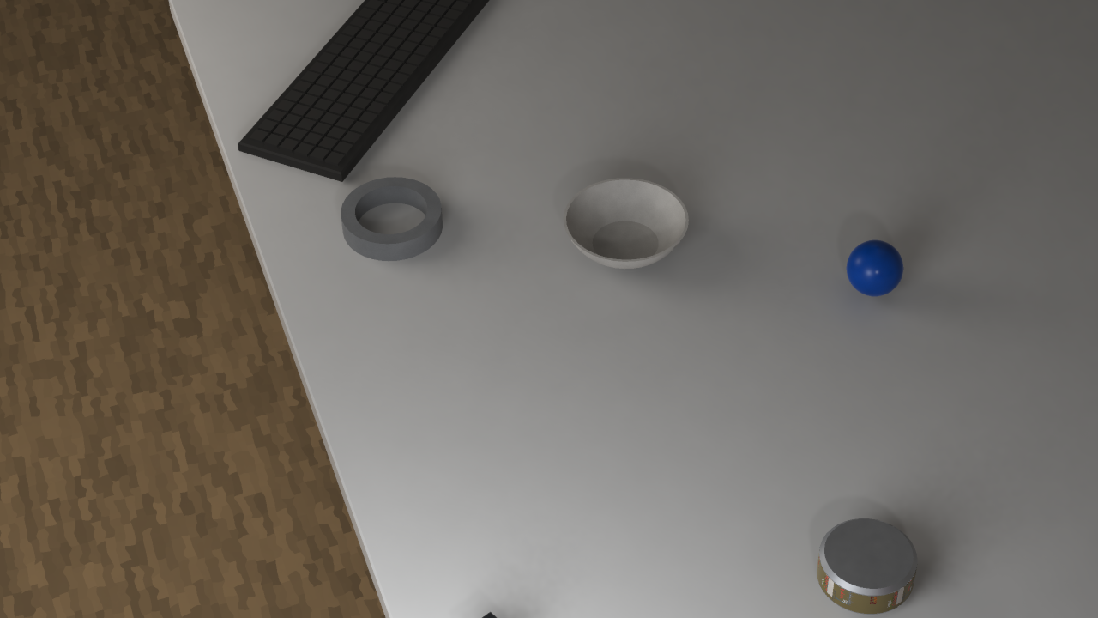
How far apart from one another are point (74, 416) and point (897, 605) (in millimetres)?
1623

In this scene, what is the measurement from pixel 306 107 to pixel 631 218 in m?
0.40

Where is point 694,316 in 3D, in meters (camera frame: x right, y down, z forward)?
(0.146, 0.007, 1.978)

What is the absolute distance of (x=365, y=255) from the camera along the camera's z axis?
2045mm

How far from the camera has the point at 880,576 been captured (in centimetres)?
169.8

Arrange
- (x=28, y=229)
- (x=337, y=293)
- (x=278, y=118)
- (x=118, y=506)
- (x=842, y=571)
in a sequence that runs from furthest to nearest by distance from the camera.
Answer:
(x=28, y=229)
(x=118, y=506)
(x=278, y=118)
(x=337, y=293)
(x=842, y=571)

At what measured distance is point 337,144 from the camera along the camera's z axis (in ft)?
7.07

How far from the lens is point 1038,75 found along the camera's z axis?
2.25 m

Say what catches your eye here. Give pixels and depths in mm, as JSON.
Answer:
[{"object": "ball", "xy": [874, 268], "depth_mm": 1955}, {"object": "bowl", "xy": [625, 222], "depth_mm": 2073}]

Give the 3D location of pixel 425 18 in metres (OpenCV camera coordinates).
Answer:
(-0.144, -0.341, 2.314)

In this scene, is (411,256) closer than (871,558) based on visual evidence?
No

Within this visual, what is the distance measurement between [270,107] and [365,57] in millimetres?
132

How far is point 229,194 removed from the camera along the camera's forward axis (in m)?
3.33

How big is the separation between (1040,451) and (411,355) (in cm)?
60.9

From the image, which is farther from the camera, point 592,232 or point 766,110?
point 766,110

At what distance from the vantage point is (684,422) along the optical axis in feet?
6.15

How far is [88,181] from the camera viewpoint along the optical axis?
335.9cm

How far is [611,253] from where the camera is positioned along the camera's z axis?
2.04 m
